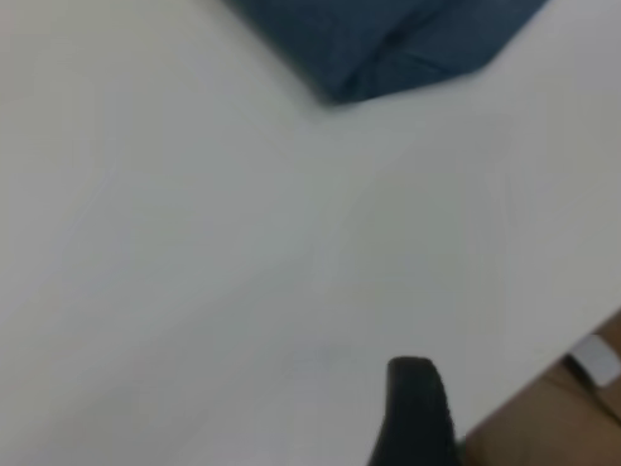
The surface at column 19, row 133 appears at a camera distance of 54 centimeters.
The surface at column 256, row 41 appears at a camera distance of 59 centimeters.
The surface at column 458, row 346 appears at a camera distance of 47 centimeters.
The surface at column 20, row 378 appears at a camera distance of 46 centimeters.
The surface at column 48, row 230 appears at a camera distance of 51 centimeters.
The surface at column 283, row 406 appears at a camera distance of 45 centimeters.
